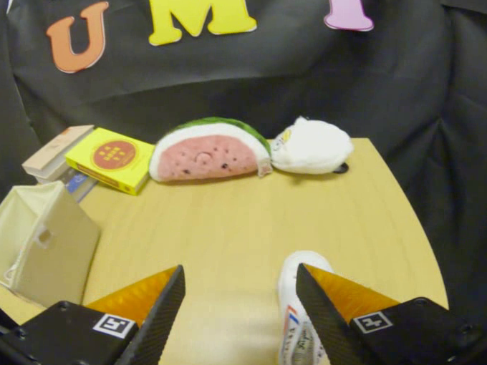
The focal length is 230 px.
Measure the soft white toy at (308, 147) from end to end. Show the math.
Real span ≈ 18.8 cm
Edge pixels: (272, 139), (349, 156)
Apparent span = √((349 − 272)² + (156 − 139)²) = 79 px
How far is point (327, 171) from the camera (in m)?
0.511
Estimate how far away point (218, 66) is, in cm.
68.3
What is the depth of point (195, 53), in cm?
65.8
